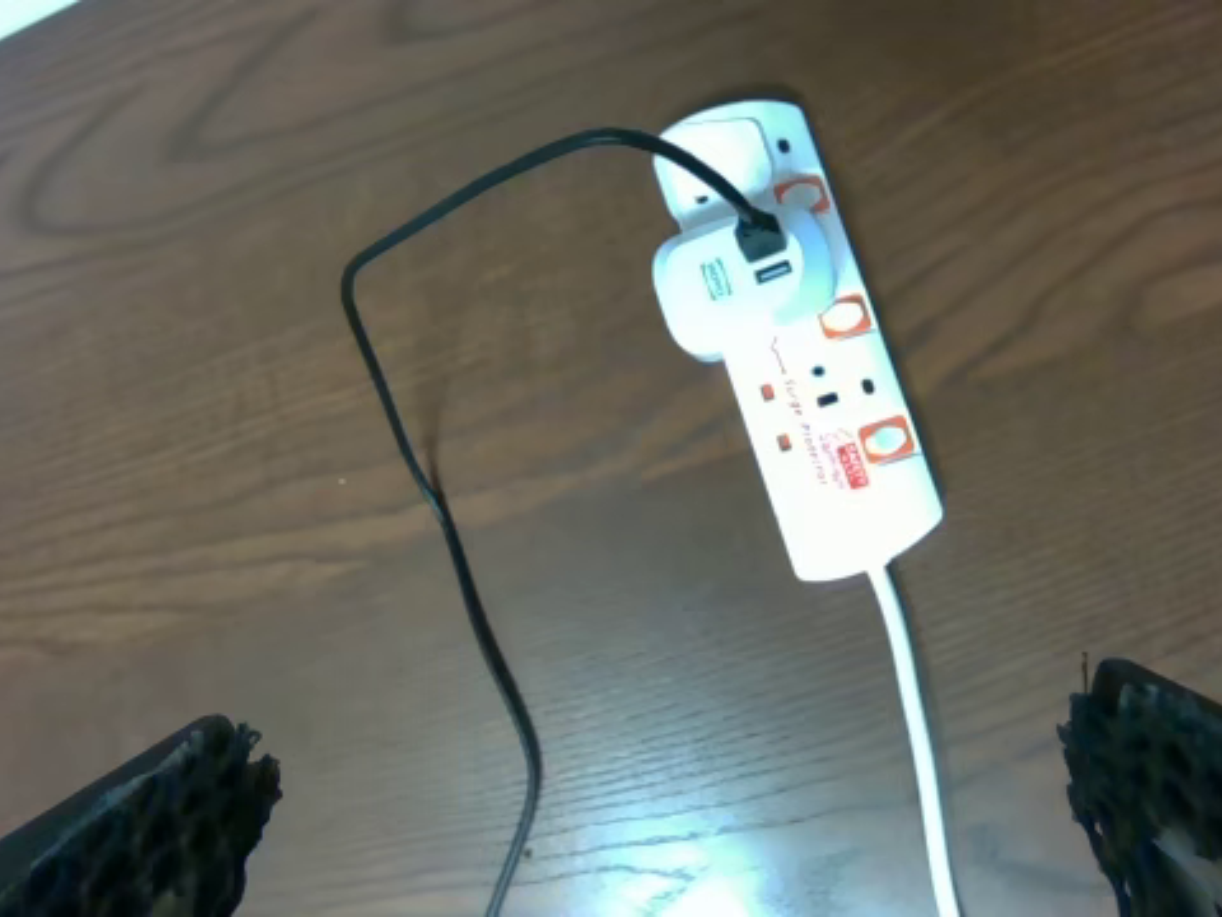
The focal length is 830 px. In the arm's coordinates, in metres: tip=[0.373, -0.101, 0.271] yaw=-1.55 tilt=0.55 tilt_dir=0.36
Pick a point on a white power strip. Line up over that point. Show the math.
White power strip: at (775, 317)
Going straight down, the gripper lands at: (761, 584)
Offset right in the picture ~ 0.009 m
Offset up in the picture ~ 0.105 m
Picture right, in the arm's axes = (cos(yaw), sin(yaw)) = (cos(-1.55), sin(-1.55)) = (0.021, -1.000)
Picture up, in the arm's axes = (-sin(yaw), cos(yaw)) = (1.000, 0.021)
Move = offset right * picture right + offset up * picture up = 0.009 * (0.021, -1.000) + 0.105 * (1.000, 0.021) = (0.105, -0.007) m
Target = tip + move = (0.373, -0.101) + (0.105, -0.007) = (0.478, -0.108) m
Distance to move = sqrt(0.105**2 + (-0.007)**2) = 0.105 m
Lined up before the move (within 0.02 m)? 0.105 >= 0.02, so no
